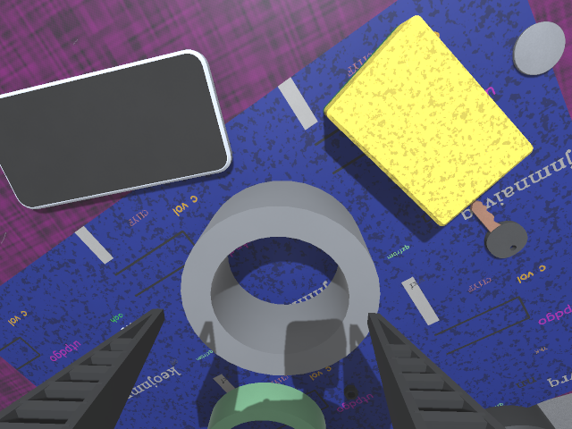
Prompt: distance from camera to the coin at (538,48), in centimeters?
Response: ~17.6 cm

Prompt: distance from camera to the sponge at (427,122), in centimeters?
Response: ~16.4 cm

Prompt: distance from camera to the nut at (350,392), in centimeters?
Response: ~26.9 cm

